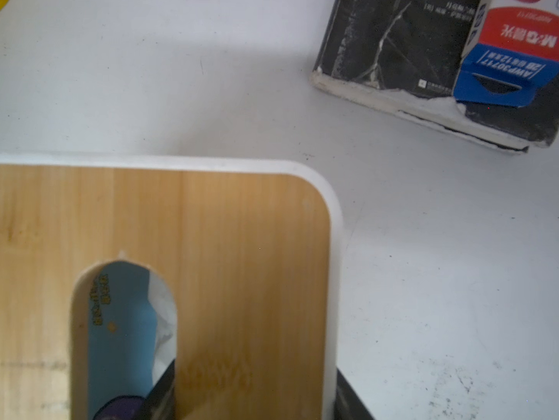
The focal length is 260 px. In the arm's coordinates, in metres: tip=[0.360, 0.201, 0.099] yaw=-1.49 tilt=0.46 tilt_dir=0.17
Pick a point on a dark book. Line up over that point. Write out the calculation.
Dark book: pixel (395, 38)
Spot straight below the gripper: (248, 373)
Offset right in the image ≈ 0.088 m
Offset up in the image ≈ 0.160 m
Image right, in the arm's axes = (cos(yaw), sin(yaw)) = (cos(-1.49), sin(-1.49)) = (0.081, -0.997)
Image up, in the arm's axes = (-sin(yaw), cos(yaw)) = (0.997, 0.081)
Move = offset right * image right + offset up * image up = 0.088 * (0.081, -0.997) + 0.160 * (0.997, 0.081) = (0.167, -0.075) m
Target = tip + move = (0.360, 0.201) + (0.167, -0.075) = (0.527, 0.126) m
Distance to move = sqrt(0.167^2 + (-0.075)^2) = 0.183 m
Lined up before the move (within 0.02 m)? 0.183 >= 0.02, so no
